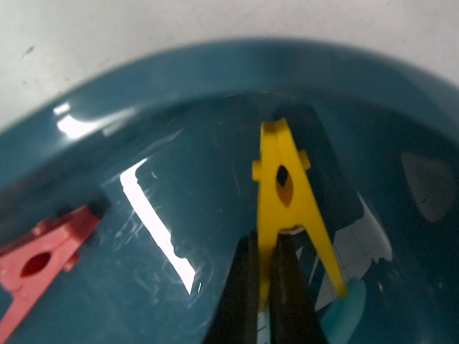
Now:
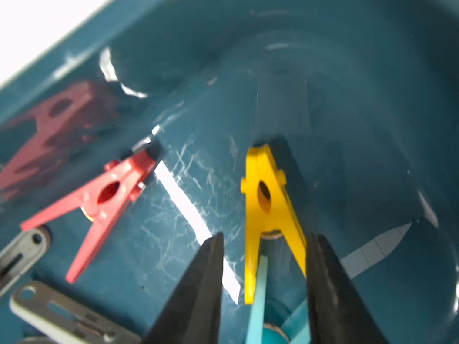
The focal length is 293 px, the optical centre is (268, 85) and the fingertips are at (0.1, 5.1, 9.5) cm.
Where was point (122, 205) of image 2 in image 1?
[54, 276]
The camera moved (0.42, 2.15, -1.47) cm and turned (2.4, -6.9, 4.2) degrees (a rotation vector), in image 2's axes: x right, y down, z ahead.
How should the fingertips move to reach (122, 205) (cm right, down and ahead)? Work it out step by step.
Match in image 1: (54, 276)
Lens distortion: small
Corrected for the turn = (54, 276) rotated by (-2.4, 6.9, -4.2) degrees = (113, 292)
Disparity in y = 292 - 205 = 87 px
Pixels from centre = 292 - 85 = 207 px
Depth = (focal length · move down - pixels from centre · move ahead) / disparity = (293 · 2.15 - 207 · (-1.47)) / 87 = (629.95 - (-304.29)) / 87 = 934.24 / 87 = 10.7 cm
Right of the camera ≈ -5.3 cm
Down from the camera ≈ 4.1 cm
Offset = (right, down, depth) - fingertips = (-5.3, 4.1, 10.7) - (0.1, 5.1, 9.5) = (-5.4, -1.0, 1.2) cm
Is that point where the fingertips would close? no
